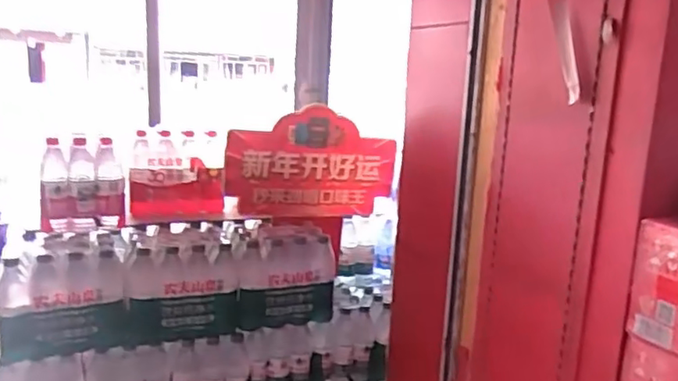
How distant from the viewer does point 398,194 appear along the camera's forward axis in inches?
63.59

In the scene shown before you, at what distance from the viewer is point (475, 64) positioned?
47.98 inches

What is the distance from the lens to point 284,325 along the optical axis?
143.5cm

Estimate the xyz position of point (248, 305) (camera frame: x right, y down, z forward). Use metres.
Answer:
(-0.209, 0.265, 1.385)

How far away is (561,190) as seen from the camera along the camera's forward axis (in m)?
1.093

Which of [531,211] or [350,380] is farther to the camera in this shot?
[350,380]

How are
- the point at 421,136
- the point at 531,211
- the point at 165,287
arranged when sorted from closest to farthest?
the point at 531,211, the point at 165,287, the point at 421,136

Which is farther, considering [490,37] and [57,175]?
[57,175]

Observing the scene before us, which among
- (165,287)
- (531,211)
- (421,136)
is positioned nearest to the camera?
(531,211)

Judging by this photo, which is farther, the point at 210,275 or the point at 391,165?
the point at 391,165

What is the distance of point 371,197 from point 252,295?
0.417m

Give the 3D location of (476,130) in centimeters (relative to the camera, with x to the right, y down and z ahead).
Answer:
(27.9, -12.2, 122.5)

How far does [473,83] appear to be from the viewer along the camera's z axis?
124.1 cm

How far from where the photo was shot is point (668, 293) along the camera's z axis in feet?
2.850

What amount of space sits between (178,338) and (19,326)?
320 millimetres

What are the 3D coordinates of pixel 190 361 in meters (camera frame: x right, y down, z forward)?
(-0.341, 0.393, 1.389)

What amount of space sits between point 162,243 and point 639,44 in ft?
3.298

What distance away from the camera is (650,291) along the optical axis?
900mm

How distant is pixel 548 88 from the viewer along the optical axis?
3.439 ft

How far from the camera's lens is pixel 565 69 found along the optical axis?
1002mm

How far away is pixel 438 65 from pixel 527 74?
313 millimetres

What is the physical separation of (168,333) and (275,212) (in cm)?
39.3

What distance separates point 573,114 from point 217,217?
2.894 ft
